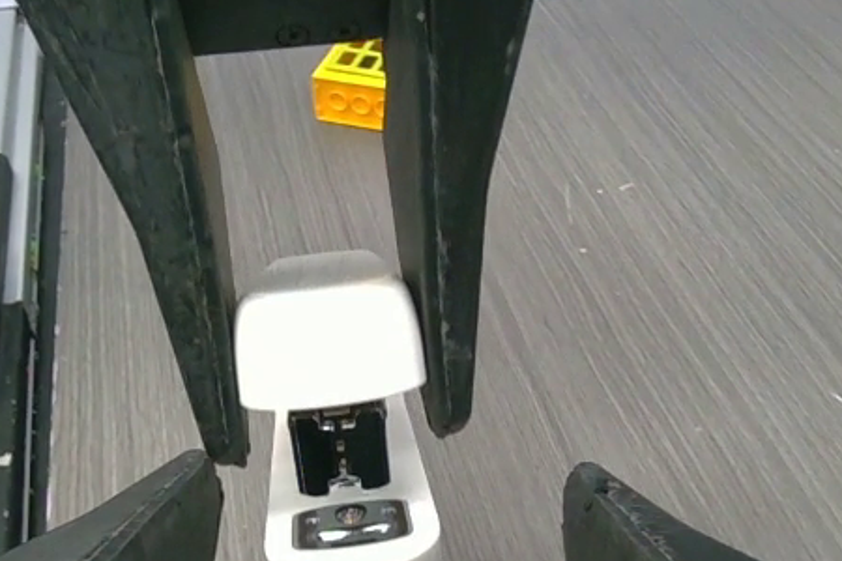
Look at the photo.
my fingertips and the yellow block at pixel [347, 79], less than 20 centimetres apart? Reply YES or NO.
NO

